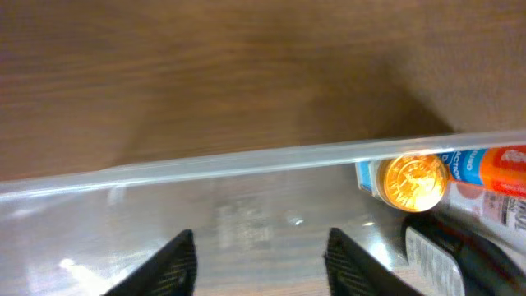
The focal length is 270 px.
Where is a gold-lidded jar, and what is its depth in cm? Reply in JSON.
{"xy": [412, 175], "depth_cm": 16.9}
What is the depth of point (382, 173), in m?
0.17
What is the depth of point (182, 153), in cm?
21.8
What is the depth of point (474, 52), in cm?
21.5
